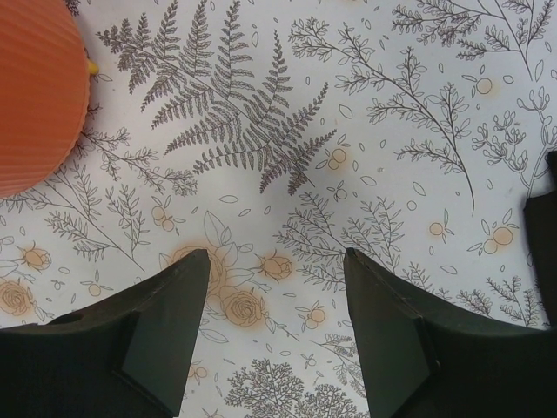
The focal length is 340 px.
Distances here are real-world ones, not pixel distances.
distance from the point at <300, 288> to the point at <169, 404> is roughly 0.142 meters
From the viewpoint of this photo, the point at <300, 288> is 0.233 meters away.
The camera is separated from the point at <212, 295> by 0.238 meters.
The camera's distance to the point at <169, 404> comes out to 0.099 meters.
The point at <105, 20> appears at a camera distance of 0.208 meters.
